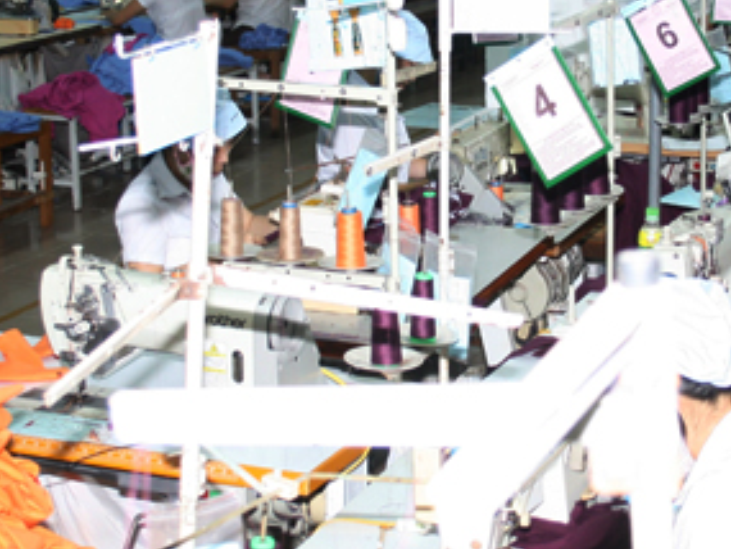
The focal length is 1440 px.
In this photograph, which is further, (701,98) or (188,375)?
(701,98)

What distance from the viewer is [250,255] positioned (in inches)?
180

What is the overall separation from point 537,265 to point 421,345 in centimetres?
172

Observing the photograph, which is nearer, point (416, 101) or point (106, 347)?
point (106, 347)

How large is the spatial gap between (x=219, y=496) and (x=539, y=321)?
1250mm

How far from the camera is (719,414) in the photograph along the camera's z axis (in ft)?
7.31

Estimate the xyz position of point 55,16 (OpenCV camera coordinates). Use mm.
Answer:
(-2268, -1895, 10724)

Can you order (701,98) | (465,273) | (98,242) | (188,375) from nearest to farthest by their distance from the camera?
(188,375) → (465,273) → (701,98) → (98,242)

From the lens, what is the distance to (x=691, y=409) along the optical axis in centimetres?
223

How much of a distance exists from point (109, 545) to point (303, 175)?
5.79 meters

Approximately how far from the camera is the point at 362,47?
152 inches

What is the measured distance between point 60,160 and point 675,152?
515 centimetres

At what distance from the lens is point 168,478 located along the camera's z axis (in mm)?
3743

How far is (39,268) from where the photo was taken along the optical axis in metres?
7.67

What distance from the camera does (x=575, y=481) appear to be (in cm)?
304

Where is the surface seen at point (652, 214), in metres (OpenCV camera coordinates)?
(0.85, -0.18, 4.22)

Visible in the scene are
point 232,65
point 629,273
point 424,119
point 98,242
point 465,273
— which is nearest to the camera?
point 629,273

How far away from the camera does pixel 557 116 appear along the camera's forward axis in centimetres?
393

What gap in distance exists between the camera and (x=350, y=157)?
556 centimetres

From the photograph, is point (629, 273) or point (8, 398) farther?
point (8, 398)

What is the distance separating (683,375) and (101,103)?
7.02 metres

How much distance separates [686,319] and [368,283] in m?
1.84

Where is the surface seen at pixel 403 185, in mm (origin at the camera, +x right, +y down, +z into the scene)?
(133, -305, 4959)
